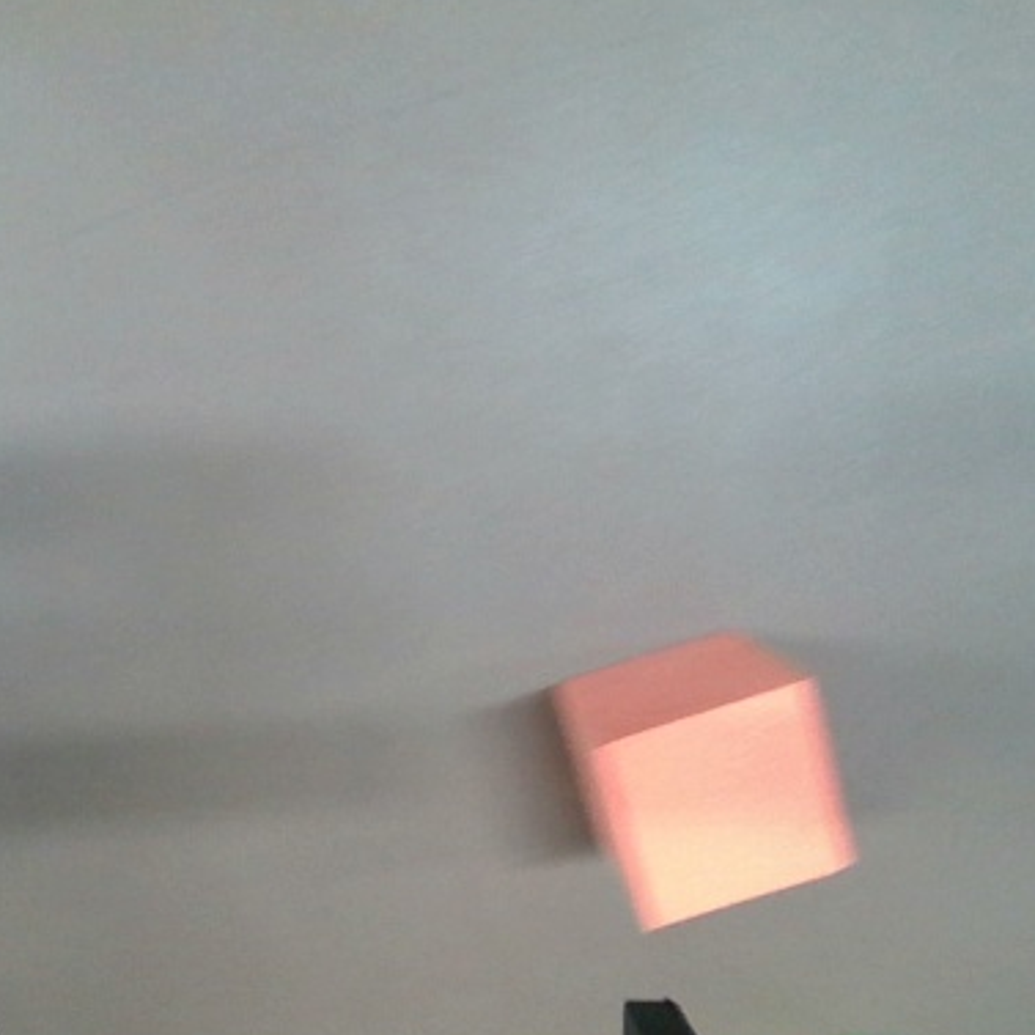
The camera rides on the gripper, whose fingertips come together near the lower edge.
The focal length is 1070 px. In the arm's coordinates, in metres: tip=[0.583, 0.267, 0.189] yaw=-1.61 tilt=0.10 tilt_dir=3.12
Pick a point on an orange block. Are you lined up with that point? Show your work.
Orange block: pixel (698, 742)
Where the gripper would land: (345, 686)
Error right in the image ≈ 0.099 m
Error up in the image ≈ -0.001 m
Image right, in the arm's axes = (cos(yaw), sin(yaw)) = (cos(-1.61), sin(-1.61)) = (-0.039, -0.999)
Image up, in the arm's axes = (-sin(yaw), cos(yaw)) = (0.999, -0.039)
Move = error right × image right + error up × image up = 0.099 × (-0.039, -0.999) + (-0.001) × (0.999, -0.039) = (-0.005, -0.099) m
Target = tip + move = (0.583, 0.267) + (-0.005, -0.099) = (0.578, 0.168) m
Length of the move = √((-0.005)² + (-0.099)²) = 0.099 m
Lined up (within 0.02 m)? 0.099 ≥ 0.02, so no
